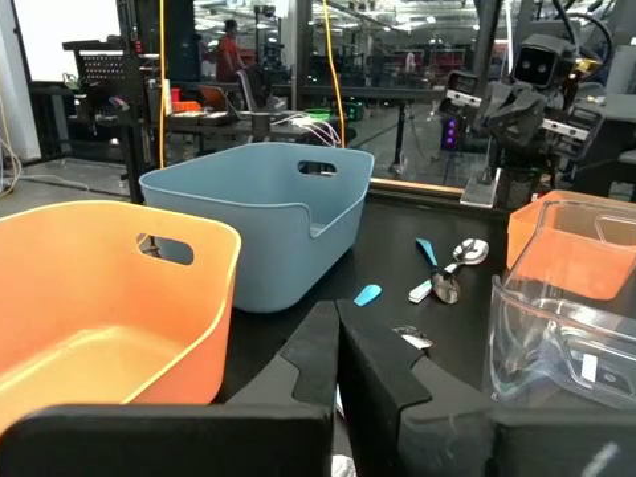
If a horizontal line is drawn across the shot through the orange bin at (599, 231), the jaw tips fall below it.
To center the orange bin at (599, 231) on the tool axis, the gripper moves 29 centimeters right and 8 centimeters down.
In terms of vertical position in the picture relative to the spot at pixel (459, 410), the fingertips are further up.
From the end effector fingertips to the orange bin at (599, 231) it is 43 centimeters.
